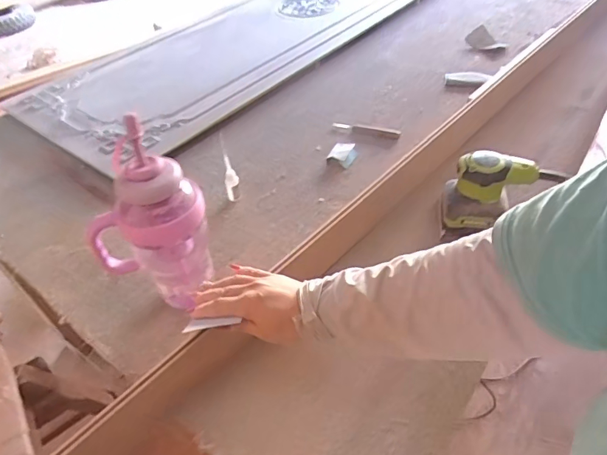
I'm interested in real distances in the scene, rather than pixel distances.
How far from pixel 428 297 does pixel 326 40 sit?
1.180 m

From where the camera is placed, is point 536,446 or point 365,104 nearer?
point 365,104

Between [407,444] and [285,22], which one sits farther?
[285,22]

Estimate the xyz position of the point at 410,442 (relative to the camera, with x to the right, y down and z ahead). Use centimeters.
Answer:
(12.3, 24.5, 50.2)

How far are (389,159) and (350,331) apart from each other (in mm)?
587

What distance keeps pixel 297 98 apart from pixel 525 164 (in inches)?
23.02

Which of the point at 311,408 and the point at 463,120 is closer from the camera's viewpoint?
the point at 311,408

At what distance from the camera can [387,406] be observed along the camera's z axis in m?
0.530

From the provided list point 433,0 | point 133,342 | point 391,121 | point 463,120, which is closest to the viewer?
point 133,342

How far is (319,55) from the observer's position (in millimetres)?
1413

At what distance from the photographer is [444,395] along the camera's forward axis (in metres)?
0.553

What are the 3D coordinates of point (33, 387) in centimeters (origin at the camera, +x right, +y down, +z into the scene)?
(-51.6, 30.5, 84.0)

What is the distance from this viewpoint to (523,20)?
4.781ft

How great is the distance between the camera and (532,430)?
4.106 feet

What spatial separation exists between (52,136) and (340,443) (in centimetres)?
88.0

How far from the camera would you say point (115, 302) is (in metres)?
0.673

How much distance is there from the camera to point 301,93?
1.094 metres

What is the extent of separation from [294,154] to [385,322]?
0.597 metres

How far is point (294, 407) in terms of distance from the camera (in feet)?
1.781

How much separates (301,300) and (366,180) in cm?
48.2

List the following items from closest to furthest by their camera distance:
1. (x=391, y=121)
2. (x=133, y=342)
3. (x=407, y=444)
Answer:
(x=407, y=444)
(x=133, y=342)
(x=391, y=121)

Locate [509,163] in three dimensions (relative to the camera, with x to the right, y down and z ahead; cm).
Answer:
(31.2, -9.6, 66.7)

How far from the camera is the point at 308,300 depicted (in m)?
0.453
